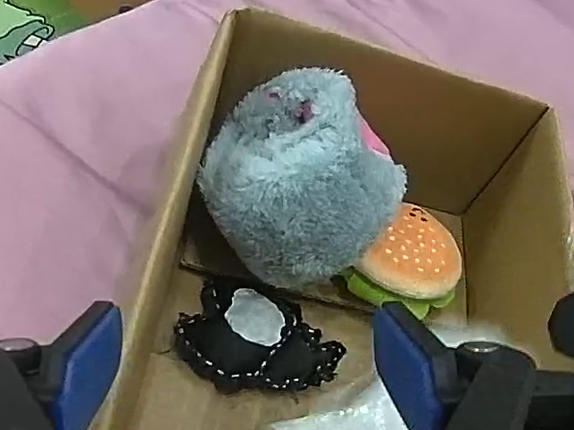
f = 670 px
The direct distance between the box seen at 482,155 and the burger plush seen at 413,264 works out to 2.6 inches.
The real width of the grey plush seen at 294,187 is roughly 2.4 inches.
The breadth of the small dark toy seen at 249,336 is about 2.2 inches.
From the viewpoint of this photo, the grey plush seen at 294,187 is 9.1 inches away.
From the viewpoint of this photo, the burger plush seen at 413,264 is 10.8 inches away.
